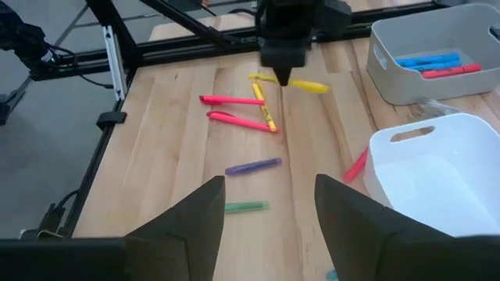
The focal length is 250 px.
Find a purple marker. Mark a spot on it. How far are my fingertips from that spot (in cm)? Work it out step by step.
Where the fingertips would meet: at (272, 185), depth ≈ 10.9 cm
Purple marker: at (254, 165), depth ≈ 39.5 cm
Ahead = object depth - fingertip depth = 39.5 - 10.9 = 28.6 cm
Right of the fingertips ≈ 0.0 cm
Down from the fingertips ≈ 1.8 cm
Straight-line distance = √(ahead² + right² + down²) = √(28.6² + 0.0² + 1.8²) = 28.7 cm
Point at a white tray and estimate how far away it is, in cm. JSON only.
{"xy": [437, 179], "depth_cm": 34.0}
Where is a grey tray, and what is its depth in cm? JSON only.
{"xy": [391, 74], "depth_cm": 39.1}
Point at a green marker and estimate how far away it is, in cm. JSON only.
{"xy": [246, 206], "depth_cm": 36.1}
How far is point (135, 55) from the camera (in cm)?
59.0
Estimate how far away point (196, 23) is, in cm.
53.3
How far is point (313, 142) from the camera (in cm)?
41.0
